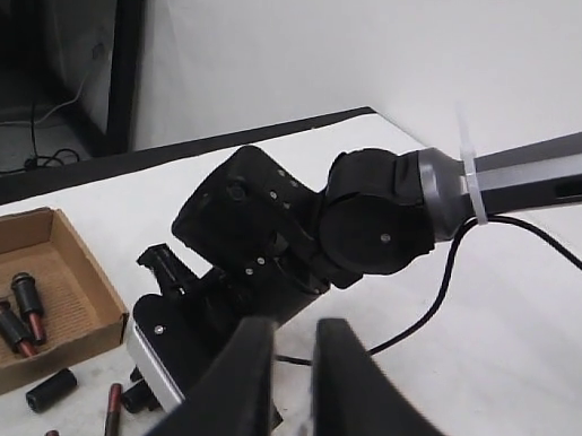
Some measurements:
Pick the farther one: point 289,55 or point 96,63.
point 96,63
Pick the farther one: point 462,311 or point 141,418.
point 462,311
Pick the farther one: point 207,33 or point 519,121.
point 207,33
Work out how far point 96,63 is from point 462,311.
~151.3 cm
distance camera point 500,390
~55.3 cm
